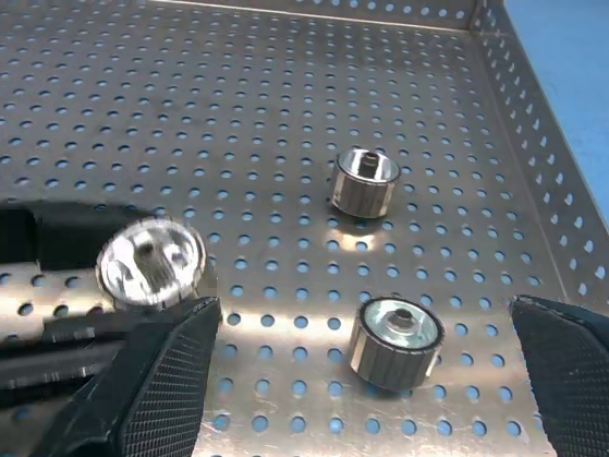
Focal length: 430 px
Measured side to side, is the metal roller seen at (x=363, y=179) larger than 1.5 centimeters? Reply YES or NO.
YES
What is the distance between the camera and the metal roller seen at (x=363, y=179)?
0.236 meters
